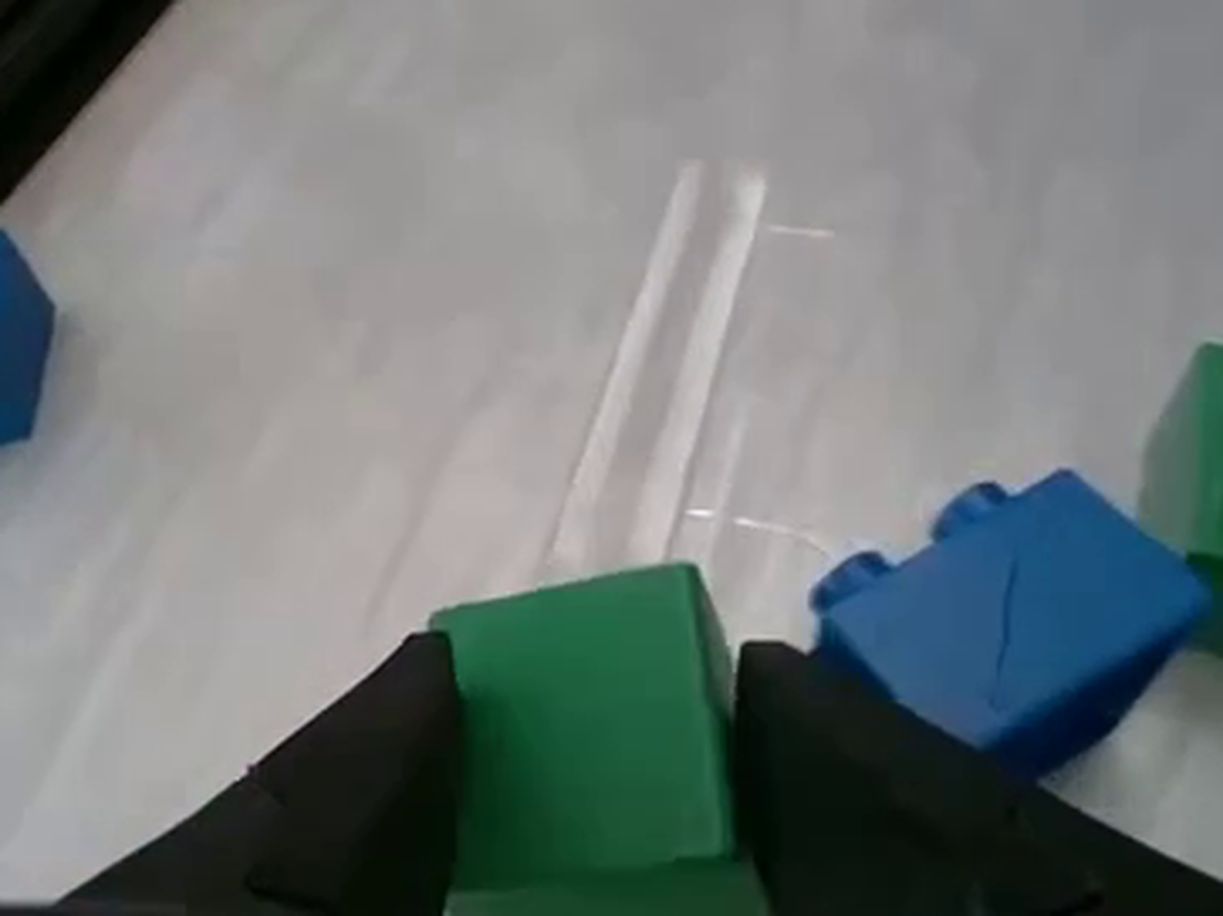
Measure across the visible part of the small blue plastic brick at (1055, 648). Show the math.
Physical size ≈ 2.6 cm
Endpoints: (922, 544), (1130, 707)
Size in pixels = √((1130 − 922)² + (707 − 544)²) = 264 px
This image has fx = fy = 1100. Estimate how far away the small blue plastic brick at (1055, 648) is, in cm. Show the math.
Distance from the camera = focal length × physical size / size in pixels = 1100 × 2.6 / 264 = 10.8 cm
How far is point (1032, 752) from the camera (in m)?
0.107
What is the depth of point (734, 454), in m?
0.153
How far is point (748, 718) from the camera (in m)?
0.098
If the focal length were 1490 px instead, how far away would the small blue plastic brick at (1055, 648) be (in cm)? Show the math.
Distance from the camera = focal length × physical size / size in pixels = 1490 × 2.6 / 264 = 14.7 cm
